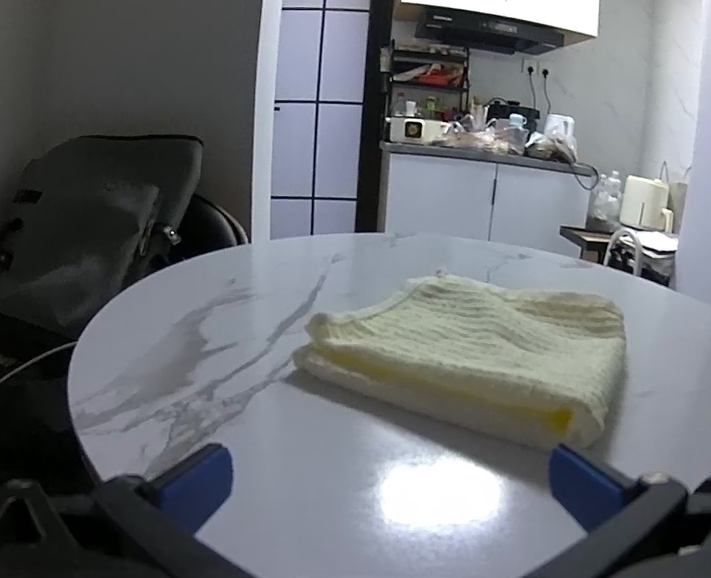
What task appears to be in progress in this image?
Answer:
A gripper appears to be handling or folding a cloth on a table.
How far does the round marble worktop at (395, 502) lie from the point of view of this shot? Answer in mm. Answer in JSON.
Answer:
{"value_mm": 170}
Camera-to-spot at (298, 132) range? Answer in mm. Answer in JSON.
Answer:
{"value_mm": 2594}
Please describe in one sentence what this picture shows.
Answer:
The picture shows a folded pale yellow cloth on a round white marble-patterned table, with two blue-padded gripper fingers in the foreground, a grey bag to the left and a kitchen counter in the background.
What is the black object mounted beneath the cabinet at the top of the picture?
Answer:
A range hood.
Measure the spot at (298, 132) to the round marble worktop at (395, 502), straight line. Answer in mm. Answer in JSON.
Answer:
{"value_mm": 2618}
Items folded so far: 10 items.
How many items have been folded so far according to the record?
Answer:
10 items.
